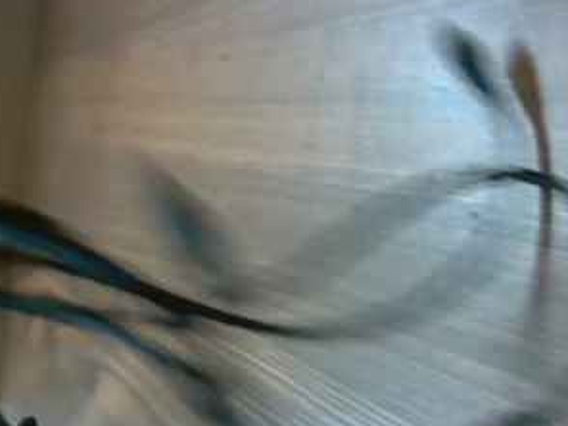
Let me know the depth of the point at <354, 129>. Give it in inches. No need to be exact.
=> Estimated at 15 inches.
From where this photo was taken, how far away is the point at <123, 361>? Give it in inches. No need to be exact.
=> It's 24 inches away.
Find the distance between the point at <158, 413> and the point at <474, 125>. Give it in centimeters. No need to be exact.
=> Roughly 39 centimeters.
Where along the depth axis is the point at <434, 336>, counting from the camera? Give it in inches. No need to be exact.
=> Depth: 13 inches.
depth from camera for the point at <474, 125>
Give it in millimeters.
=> Looks like 324 millimeters.
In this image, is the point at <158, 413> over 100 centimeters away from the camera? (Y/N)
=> N
